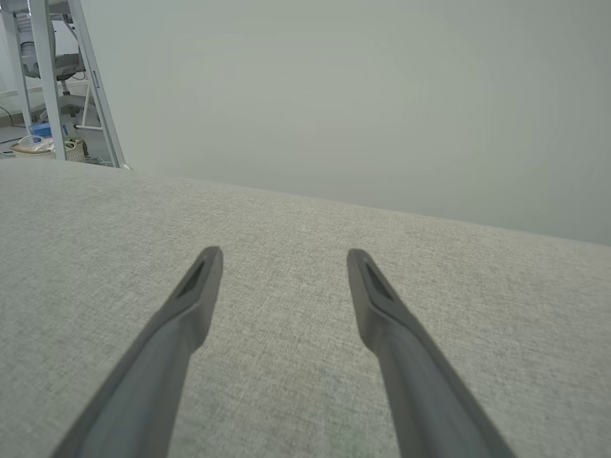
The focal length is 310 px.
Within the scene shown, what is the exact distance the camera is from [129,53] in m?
0.572

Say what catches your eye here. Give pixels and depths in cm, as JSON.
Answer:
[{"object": "pale wall", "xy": [375, 95], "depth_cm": 44.0}]

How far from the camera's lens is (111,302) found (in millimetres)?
161

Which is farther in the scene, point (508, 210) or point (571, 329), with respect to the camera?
point (508, 210)

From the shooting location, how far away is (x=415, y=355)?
0.070 m

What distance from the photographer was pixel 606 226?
0.407 metres

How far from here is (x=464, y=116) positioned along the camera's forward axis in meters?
0.411

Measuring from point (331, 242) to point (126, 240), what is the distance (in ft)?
0.491

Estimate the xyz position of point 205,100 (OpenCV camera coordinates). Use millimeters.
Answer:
(-184, -237, 556)

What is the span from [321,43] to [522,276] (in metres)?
0.383

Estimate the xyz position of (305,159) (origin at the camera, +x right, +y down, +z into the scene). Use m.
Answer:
(-0.001, -0.117, 0.533)

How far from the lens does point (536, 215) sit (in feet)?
1.421

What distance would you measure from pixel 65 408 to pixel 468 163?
47.6cm

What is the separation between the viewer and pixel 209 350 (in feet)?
0.456

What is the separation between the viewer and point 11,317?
14.8cm

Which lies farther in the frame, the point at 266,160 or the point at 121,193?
the point at 266,160

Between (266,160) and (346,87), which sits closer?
(346,87)
